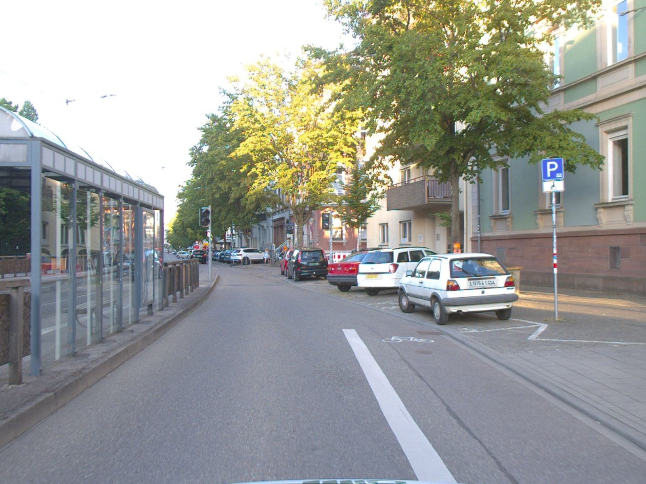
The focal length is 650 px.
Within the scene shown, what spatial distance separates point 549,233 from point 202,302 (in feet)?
39.6

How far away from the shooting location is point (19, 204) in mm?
58948

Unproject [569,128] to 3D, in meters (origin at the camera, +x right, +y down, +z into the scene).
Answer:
(8.18, -3.60, 21.64)

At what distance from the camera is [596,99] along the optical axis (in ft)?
65.9

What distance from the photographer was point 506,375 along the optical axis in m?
8.13

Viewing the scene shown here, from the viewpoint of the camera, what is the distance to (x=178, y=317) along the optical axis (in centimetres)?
1394

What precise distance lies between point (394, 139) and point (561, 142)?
20.3 ft

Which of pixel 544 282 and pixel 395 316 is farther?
pixel 544 282

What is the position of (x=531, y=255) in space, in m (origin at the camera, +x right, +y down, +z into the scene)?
(7.58, 0.45, 23.75)

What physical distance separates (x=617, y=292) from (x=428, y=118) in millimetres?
7598

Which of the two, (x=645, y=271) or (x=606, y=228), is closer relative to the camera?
(x=645, y=271)

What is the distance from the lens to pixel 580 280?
2071 centimetres

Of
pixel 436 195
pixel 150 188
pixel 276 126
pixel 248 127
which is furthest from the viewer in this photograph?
pixel 276 126

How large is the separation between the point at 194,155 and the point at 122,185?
180 feet

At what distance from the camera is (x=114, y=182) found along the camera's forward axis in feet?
34.6

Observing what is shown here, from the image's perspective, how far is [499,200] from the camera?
26.5 metres

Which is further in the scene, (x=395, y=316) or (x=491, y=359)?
(x=395, y=316)

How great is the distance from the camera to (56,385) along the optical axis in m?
6.68

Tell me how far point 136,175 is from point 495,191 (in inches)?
655

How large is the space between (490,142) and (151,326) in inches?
563

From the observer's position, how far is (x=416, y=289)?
15365 millimetres

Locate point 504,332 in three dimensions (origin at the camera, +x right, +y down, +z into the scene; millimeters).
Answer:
(3401, 1609, 12212)

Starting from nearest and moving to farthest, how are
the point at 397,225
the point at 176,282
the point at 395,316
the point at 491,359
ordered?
the point at 491,359
the point at 395,316
the point at 176,282
the point at 397,225
